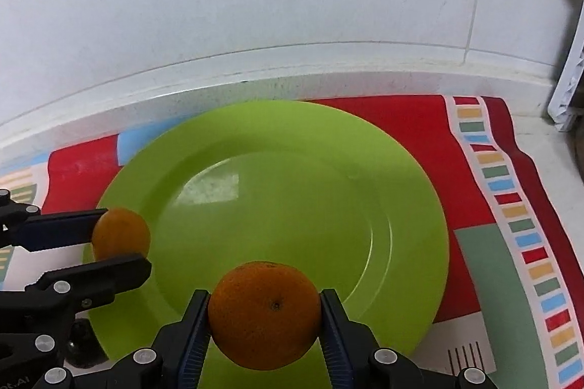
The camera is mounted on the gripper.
The distance from the bigger orange at (263, 316) to the patterned mat at (511, 246) is 17.5 cm.
The span of the bigger orange at (263, 316) from edge to edge is 3.8 cm.
For the patterned mat at (511, 246) versus the bigger orange at (263, 316), closer to the camera is the bigger orange.
